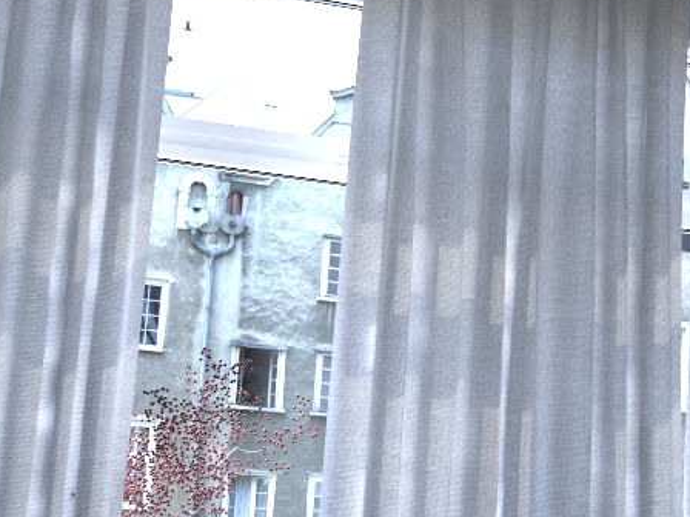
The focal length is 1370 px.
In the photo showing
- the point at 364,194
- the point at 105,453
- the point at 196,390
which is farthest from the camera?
the point at 196,390

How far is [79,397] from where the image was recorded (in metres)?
2.91

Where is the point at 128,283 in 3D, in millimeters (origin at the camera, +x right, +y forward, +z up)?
(-462, 2942, -55)

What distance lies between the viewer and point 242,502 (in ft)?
10.9

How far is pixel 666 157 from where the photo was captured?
10.8 feet

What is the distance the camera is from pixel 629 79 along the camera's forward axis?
338 cm

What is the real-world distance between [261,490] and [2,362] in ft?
2.56

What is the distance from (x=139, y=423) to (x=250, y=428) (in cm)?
27

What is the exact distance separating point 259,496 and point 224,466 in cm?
11

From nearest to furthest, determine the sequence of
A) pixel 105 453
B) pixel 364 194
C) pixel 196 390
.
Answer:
pixel 105 453, pixel 364 194, pixel 196 390

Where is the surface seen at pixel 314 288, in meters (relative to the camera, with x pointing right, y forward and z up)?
(-0.08, 3.46, -0.08)

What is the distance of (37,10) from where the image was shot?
9.86 feet

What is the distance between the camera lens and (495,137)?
3.19m

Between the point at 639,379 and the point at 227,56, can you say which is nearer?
the point at 639,379

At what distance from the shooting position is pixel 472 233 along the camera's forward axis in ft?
10.4

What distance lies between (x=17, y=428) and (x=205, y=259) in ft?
2.49

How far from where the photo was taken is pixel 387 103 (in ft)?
10.4

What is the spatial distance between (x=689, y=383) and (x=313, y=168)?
3.54 ft

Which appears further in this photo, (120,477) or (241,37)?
(241,37)

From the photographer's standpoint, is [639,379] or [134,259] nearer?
[134,259]

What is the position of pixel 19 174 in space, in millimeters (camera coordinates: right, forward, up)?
(-691, 2940, 178)

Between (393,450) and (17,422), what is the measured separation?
0.80m

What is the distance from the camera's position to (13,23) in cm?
294
